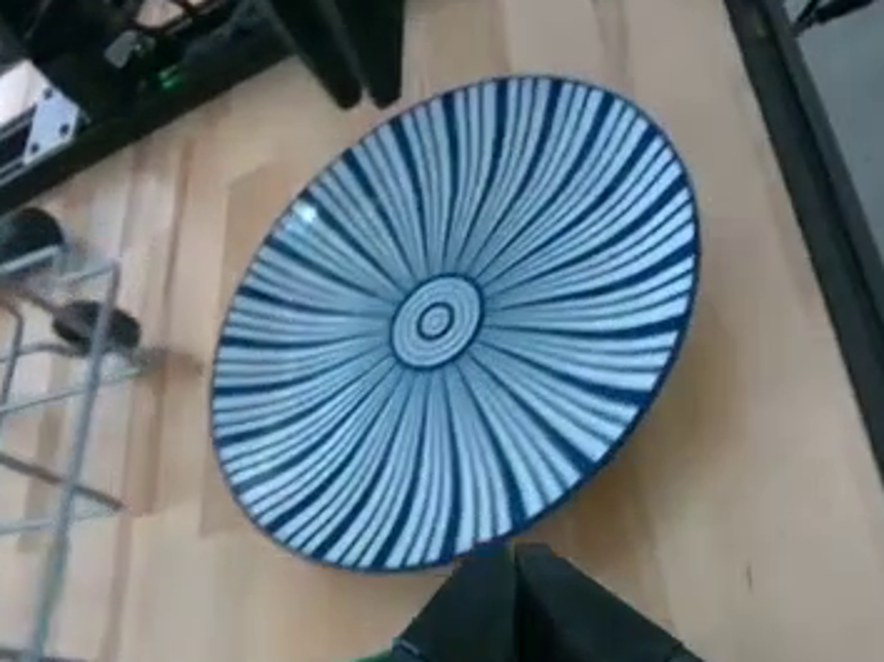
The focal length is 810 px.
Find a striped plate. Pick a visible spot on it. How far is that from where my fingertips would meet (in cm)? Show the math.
Where the fingertips would meet: at (514, 576), depth ≈ 11.0 cm
Striped plate: at (458, 321), depth ≈ 32.1 cm
Forward = object depth − fingertip depth = 32.1 − 11.0 = 21.1 cm
Right of the fingertips ≈ -0.3 cm
Down from the fingertips ≈ -6.4 cm
Straight-line distance = √(forward² + right² + down²) = √(21.1² + (-0.3)² + (-6.4)²) = 22.1 cm
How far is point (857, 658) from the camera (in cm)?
22.5
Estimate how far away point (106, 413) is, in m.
0.439
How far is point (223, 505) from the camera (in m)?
0.370
